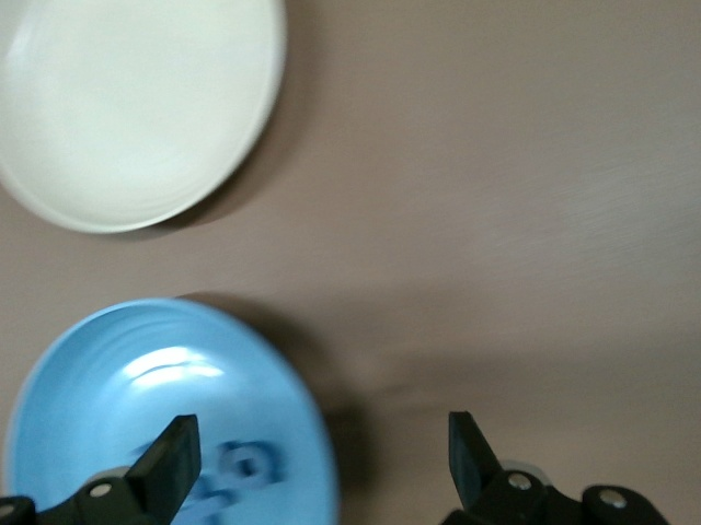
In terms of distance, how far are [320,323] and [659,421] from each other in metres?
0.17

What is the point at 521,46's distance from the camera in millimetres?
217

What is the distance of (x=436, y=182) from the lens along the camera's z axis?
225 mm

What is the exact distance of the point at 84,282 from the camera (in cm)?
27.6

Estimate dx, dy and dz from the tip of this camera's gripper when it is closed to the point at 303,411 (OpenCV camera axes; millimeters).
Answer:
(-15, 19, 63)

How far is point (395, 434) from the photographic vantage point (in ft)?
0.74

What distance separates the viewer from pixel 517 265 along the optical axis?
21.5 cm

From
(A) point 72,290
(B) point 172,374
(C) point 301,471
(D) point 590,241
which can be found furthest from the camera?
(A) point 72,290

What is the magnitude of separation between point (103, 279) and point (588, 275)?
285 millimetres

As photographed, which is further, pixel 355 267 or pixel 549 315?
pixel 355 267

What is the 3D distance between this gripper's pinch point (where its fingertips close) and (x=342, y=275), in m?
0.09

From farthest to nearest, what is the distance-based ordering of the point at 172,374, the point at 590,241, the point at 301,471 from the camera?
1. the point at 172,374
2. the point at 301,471
3. the point at 590,241

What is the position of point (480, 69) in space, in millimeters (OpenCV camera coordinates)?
(67, -103, 221)

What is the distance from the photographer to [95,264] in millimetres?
274

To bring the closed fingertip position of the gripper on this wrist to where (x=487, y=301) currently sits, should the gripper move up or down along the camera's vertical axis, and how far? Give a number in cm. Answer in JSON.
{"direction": "up", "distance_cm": 4.1}

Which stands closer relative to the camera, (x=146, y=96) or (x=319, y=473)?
(x=319, y=473)

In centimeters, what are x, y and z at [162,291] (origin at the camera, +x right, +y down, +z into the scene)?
(-11.8, 1.7, 26.1)

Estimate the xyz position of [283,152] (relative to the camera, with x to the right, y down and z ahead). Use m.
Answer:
(-0.040, -0.065, 0.245)

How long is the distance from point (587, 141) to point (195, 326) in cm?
22.8

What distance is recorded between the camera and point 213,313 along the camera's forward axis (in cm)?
22.7

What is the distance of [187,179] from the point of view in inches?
9.93

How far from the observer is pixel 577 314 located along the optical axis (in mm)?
208

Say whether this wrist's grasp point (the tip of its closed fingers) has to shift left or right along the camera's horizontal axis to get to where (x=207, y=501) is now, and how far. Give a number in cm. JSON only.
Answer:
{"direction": "left", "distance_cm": 7.0}

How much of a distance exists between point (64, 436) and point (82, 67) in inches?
9.32

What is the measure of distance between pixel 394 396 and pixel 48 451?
8.28 inches

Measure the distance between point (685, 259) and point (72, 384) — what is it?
0.34m

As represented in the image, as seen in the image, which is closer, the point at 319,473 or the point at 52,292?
the point at 319,473
